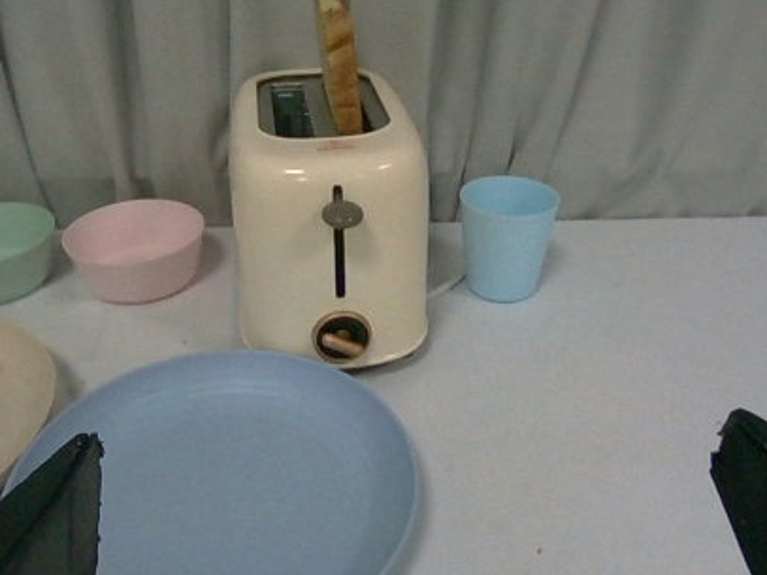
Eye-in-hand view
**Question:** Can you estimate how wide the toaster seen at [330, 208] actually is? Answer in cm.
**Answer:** About 12.6 cm across.

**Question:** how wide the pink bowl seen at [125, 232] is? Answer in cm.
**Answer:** Maybe 11.1 cm.

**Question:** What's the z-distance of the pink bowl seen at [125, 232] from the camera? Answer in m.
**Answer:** That's 0.678 m.

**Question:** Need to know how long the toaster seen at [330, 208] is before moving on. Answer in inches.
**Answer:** About 7.3 in.

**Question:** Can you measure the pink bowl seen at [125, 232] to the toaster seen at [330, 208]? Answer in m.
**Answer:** Straight line: 0.290 m.

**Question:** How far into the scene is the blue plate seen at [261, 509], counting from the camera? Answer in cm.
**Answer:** About 42.0 cm.

